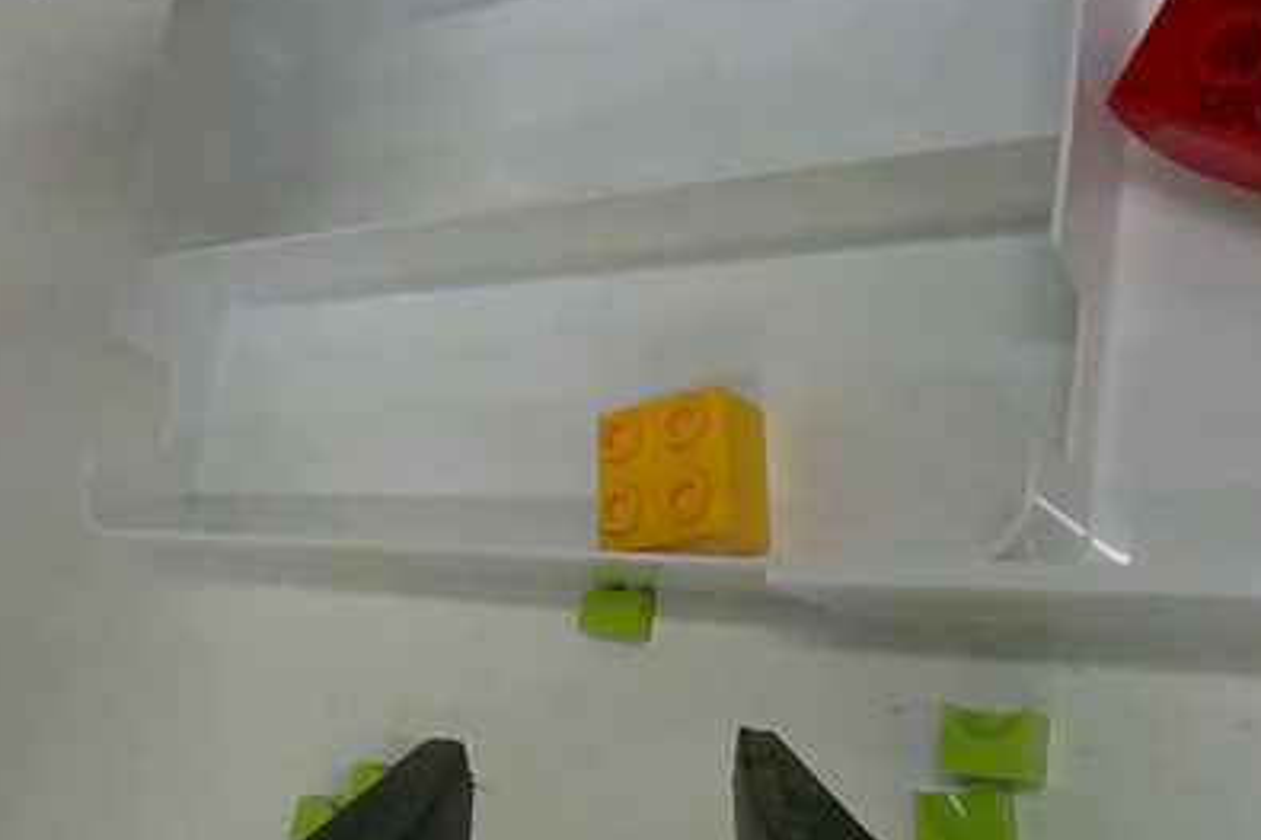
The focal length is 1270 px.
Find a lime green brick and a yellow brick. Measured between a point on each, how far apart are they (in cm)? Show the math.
Lime green brick: pixel (968, 838), depth: about 23.1 cm
Yellow brick: pixel (678, 461), depth: about 26.1 cm
Difference across the image: about 8.9 cm
Depth difference = 26.1 - 23.1 = 3.0 cm
Total distance = sqrt(difference across the image^2 + depth difference^2) = sqrt(8.9^2 + 3.0^2) = 9.4 cm
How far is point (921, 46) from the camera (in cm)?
26.9
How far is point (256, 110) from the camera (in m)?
0.38
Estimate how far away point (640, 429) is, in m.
0.27
